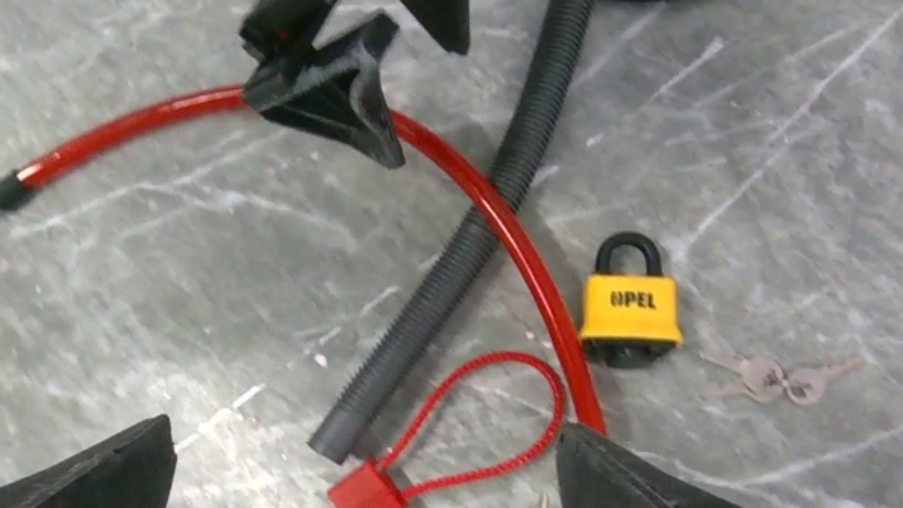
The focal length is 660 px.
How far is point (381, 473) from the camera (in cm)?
36.2
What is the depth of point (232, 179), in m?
0.422
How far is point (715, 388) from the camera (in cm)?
34.1
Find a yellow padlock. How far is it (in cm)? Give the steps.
Position in the image: (632, 332)
Endpoints: (631, 232), (631, 367)
Apparent size = 367 − 232 = 135 px
Actual size ≈ 7.2 cm
Distance from the camera = focal length × actual size ÷ apparent size = 660 × 7.2 ÷ 135 = 35.2 cm
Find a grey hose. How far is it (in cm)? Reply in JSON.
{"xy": [431, 307], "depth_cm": 36.0}
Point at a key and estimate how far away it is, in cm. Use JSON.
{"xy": [806, 382], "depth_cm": 33.1}
